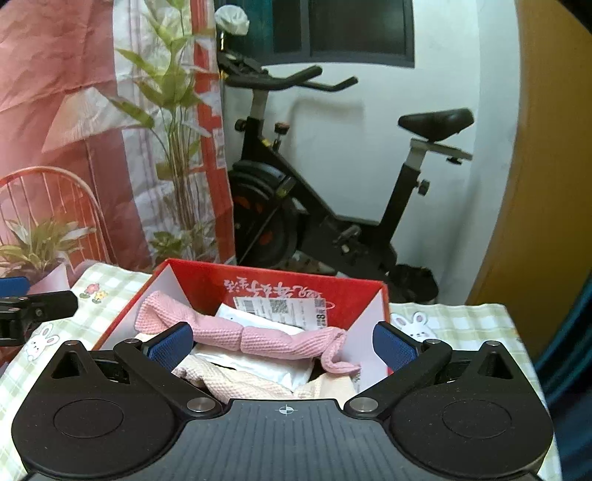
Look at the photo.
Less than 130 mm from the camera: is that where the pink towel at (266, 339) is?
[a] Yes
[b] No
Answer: b
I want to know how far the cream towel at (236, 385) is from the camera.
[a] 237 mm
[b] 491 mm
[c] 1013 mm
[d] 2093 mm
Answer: a
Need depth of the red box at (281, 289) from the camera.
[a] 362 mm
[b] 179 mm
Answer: a
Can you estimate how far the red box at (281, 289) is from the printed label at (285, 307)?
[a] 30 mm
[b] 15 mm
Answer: a
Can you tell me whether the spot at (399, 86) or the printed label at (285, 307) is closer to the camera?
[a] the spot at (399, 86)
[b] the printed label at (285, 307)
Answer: b
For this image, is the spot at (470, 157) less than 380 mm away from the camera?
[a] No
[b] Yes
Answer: a
